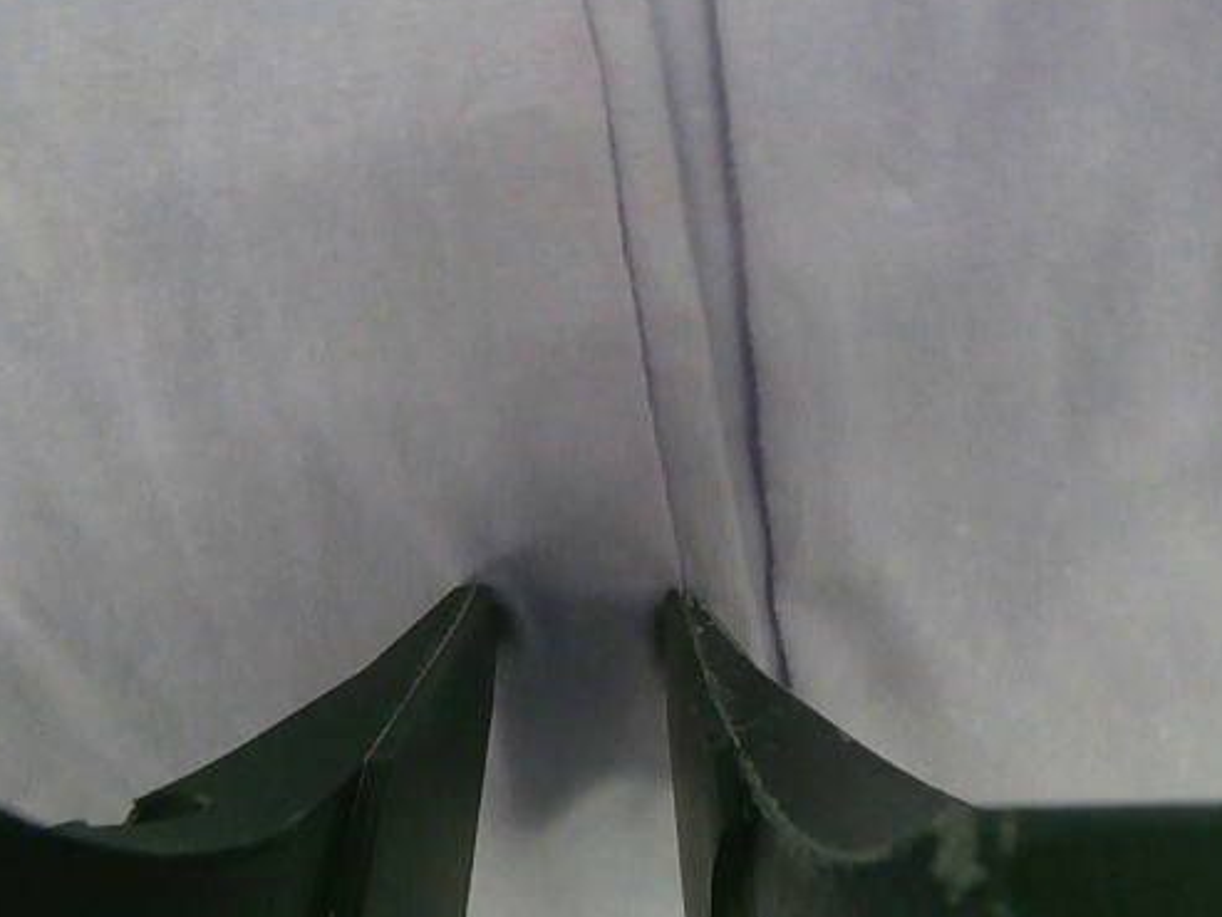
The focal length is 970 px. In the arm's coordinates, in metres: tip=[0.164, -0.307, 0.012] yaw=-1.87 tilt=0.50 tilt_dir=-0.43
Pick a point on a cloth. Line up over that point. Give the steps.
Cloth: at (871, 244)
Spot straight below the gripper: (577, 608)
Gap right in the picture ≈ 0.040 m
Gap up in the picture ≈ 0.055 m
Picture right, in the arm's axes = (cos(yaw), sin(yaw)) = (cos(-1.87), sin(-1.87)) = (-0.295, -0.956)
Picture up, in the arm's axes = (-sin(yaw), cos(yaw)) = (0.956, -0.295)
Move = gap right × picture right + gap up × picture up = 0.040 × (-0.295, -0.956) + 0.055 × (0.956, -0.295) = (0.041, -0.054) m
Target = tip + move = (0.164, -0.307) + (0.041, -0.054) = (0.205, -0.361) m
Length of the move = √(0.041² + (-0.054)²) = 0.068 m
Lined up before moving (within 0.02 m)? 0.068 ≥ 0.02, so no
